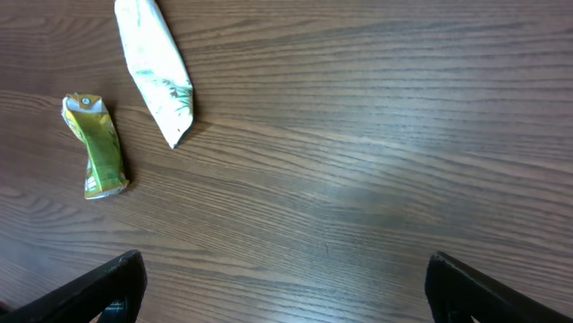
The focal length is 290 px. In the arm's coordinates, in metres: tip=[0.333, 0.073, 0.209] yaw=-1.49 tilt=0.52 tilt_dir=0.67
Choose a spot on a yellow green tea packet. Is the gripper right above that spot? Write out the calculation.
Yellow green tea packet: at (84, 111)
Going straight down, the gripper lands at: (349, 193)
Gap right in the image ≈ -0.331 m
Gap up in the image ≈ 0.096 m
Image right, in the arm's axes = (cos(yaw), sin(yaw)) = (cos(-1.49), sin(-1.49)) = (0.081, -0.997)
Image up, in the arm's axes = (-sin(yaw), cos(yaw)) = (0.997, 0.081)
Move = gap right * image right + gap up * image up = -0.331 * (0.081, -0.997) + 0.096 * (0.997, 0.081) = (0.069, 0.338) m
New position = tip + move = (0.333, 0.073) + (0.069, 0.338) = (0.402, 0.411) m
Length of the move = sqrt(0.069^2 + 0.338^2) = 0.345 m
Lined up (within 0.02 m)? 0.345 >= 0.02, so no
